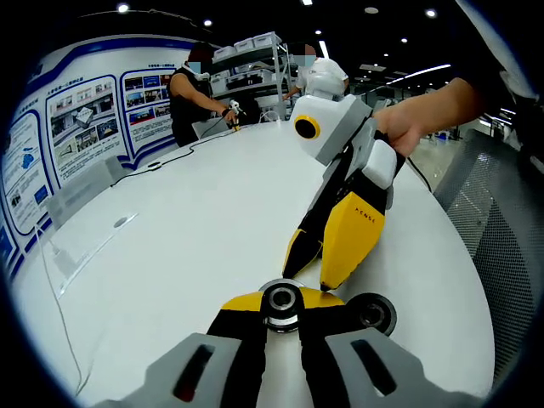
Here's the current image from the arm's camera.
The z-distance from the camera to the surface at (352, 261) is 3 in.
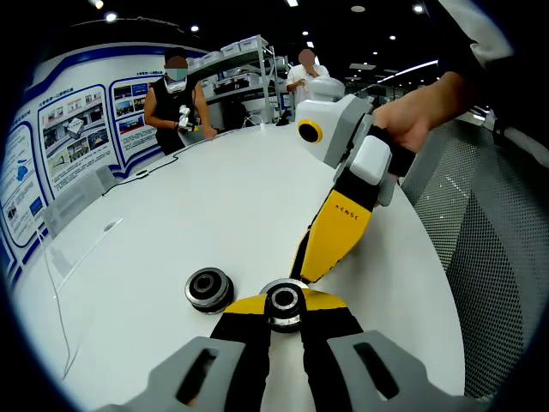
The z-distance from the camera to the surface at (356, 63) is 165 in.
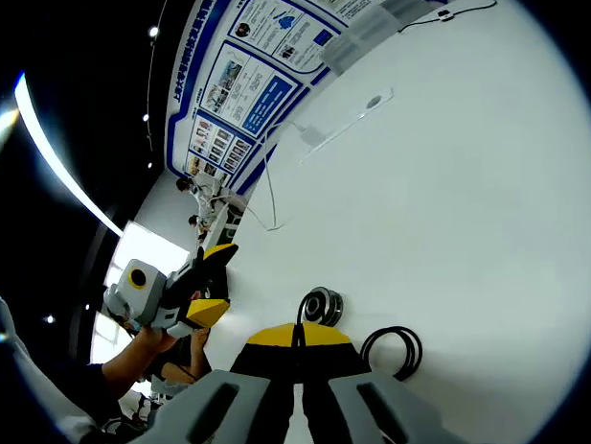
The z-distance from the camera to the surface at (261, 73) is 68 in.
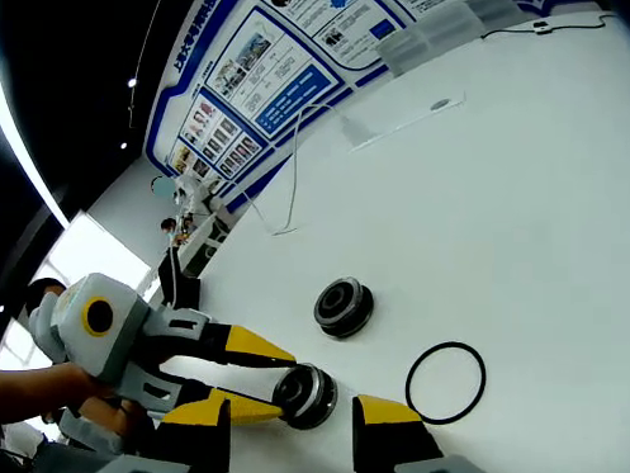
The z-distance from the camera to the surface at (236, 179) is 134 in.
